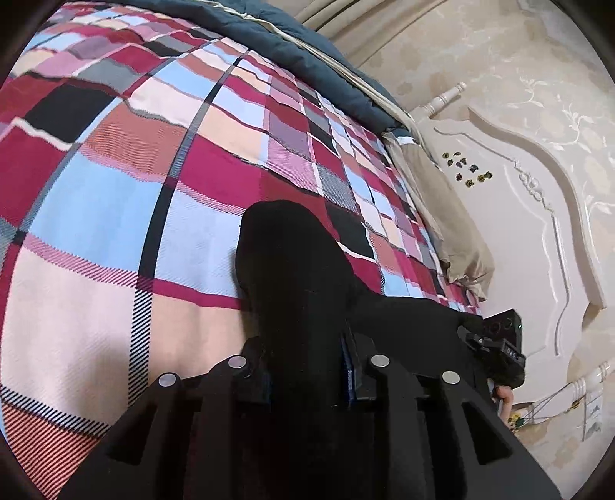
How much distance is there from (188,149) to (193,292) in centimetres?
9.5

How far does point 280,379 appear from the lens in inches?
2.92

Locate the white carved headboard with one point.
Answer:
(519, 230)

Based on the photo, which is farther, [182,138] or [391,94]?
[391,94]

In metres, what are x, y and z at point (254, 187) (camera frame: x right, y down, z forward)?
(-0.037, -0.048, 0.157)

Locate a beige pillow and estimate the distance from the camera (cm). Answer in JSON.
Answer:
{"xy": [442, 216], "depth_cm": 48.6}

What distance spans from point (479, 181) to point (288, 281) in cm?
99.9

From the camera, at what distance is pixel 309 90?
439 mm

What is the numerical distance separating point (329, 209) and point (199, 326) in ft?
0.528

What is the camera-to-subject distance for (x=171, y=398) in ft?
0.177

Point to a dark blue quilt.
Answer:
(308, 50)

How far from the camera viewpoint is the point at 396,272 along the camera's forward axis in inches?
10.42

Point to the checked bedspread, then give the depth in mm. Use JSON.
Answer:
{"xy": [115, 193], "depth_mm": 81}

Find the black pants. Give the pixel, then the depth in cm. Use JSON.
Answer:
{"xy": [292, 261], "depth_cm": 9.6}

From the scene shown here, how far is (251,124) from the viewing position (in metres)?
0.196

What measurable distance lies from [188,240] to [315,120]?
0.323 m

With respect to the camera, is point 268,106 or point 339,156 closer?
point 268,106

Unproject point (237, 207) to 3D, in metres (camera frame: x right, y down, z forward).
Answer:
(-0.043, -0.030, 0.137)

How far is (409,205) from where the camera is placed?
0.509 metres

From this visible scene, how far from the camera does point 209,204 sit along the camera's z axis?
12.3 cm

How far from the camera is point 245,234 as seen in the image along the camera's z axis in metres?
0.106

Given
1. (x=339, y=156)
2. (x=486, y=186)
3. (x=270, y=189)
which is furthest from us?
(x=486, y=186)
